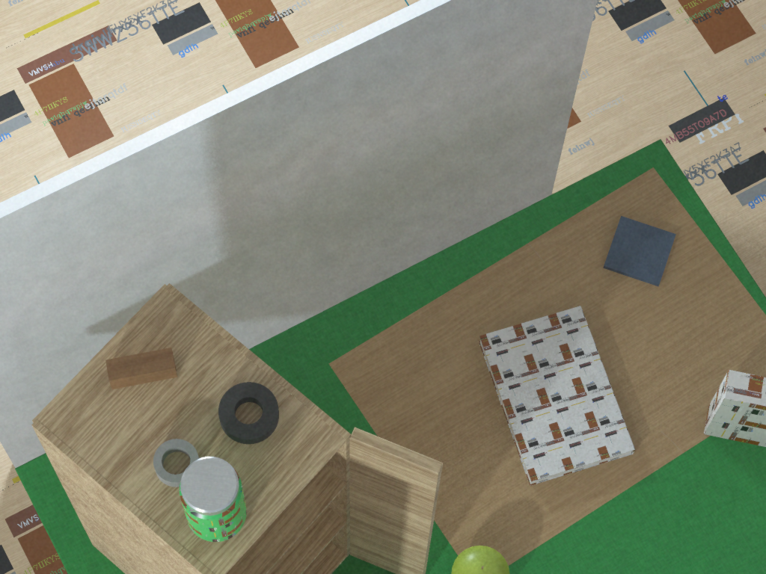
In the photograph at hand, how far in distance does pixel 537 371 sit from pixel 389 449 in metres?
0.654

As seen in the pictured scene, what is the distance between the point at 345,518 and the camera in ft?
8.464

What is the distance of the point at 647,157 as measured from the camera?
9.857ft

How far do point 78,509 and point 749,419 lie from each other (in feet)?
3.042

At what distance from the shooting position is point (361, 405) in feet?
9.366

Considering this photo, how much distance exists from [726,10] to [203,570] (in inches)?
82.29

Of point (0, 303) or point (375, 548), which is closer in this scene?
point (375, 548)

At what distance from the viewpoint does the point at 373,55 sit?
278.1cm

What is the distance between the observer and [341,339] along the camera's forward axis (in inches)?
113.82

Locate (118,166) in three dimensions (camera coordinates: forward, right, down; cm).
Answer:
(267.1, -35.7, -16.3)

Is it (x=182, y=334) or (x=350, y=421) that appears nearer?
(x=182, y=334)

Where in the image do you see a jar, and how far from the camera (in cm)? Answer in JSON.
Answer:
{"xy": [212, 499], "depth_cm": 208.6}

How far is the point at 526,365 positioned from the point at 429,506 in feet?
1.736

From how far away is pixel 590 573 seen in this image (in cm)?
277.2

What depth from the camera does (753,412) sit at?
2.719m

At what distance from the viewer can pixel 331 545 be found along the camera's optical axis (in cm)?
277.2

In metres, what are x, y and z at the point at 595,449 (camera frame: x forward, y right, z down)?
(2.812, 0.301, 0.231)
